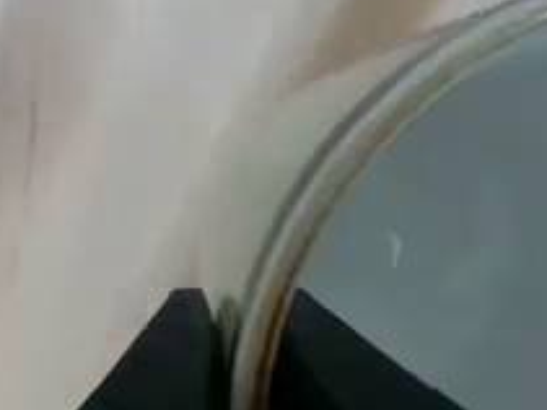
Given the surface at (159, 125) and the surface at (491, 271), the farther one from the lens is the surface at (159, 125).
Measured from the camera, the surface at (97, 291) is 11.5 inches away.
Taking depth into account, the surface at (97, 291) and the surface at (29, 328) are 1.1 inches apart.
